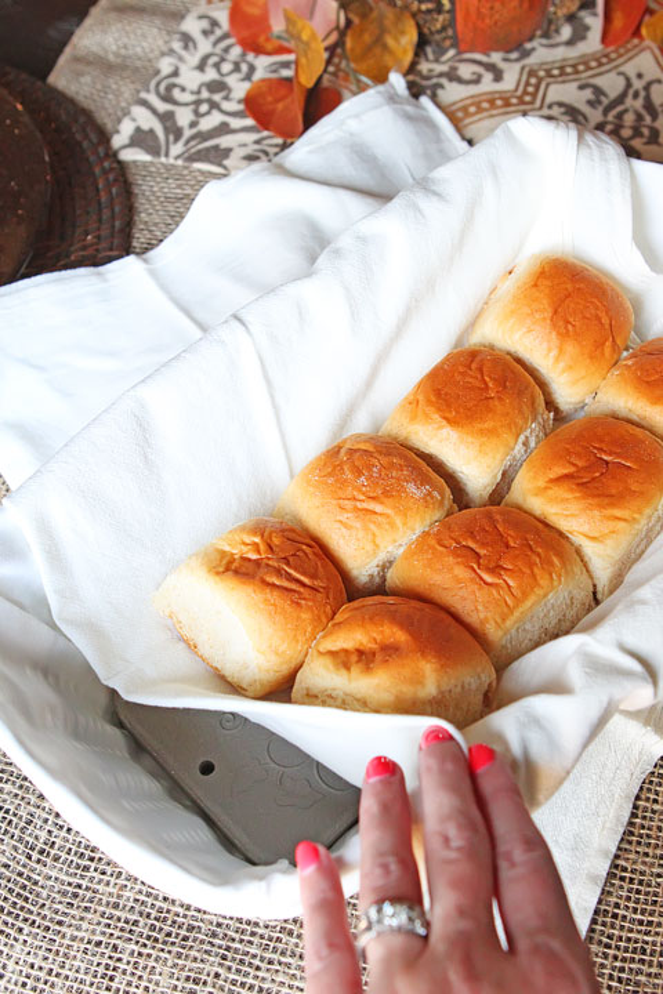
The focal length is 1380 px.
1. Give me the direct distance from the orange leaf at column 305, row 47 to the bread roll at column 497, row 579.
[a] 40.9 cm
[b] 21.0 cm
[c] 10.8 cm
a
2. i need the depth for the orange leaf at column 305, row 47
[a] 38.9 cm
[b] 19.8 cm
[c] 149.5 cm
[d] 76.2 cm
d
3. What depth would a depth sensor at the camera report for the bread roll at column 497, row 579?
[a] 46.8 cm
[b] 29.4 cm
a
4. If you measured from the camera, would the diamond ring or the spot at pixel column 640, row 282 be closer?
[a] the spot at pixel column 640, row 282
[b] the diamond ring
b
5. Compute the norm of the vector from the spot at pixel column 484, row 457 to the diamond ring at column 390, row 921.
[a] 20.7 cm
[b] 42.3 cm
a
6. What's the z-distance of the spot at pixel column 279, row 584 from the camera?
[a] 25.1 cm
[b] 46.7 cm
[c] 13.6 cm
b
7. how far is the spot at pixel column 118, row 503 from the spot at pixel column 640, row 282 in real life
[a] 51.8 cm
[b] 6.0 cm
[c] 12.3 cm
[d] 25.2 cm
d
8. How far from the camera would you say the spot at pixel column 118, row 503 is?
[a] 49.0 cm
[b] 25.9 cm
a
